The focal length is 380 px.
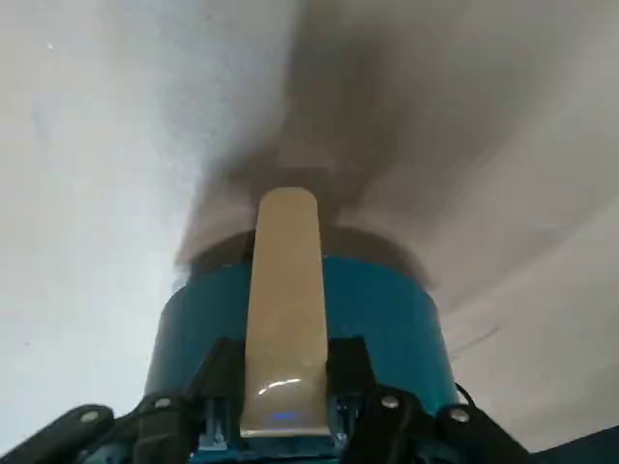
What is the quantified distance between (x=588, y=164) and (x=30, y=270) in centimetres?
38.9

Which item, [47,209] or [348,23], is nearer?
[348,23]

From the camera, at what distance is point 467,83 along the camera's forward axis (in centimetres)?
18.5

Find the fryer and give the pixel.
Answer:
(387, 319)

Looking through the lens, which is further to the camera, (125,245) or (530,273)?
(530,273)

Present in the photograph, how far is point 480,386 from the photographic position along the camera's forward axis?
1.645 ft

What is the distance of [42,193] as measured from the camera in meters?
0.225

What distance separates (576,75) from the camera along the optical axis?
18.4 cm

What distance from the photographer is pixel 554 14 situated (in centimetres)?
16.3

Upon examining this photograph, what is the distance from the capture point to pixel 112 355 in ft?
1.275

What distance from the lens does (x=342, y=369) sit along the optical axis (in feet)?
0.383

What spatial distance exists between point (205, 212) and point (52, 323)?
21.3cm

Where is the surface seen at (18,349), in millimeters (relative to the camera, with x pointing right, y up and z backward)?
(-292, -113, -369)

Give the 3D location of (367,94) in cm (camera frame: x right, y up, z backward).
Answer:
(2.7, 7.1, -18.8)

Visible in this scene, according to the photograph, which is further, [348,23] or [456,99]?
[456,99]

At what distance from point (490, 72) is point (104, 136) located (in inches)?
7.89

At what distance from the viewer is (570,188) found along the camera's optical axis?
240 millimetres

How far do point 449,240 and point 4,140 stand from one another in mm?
280
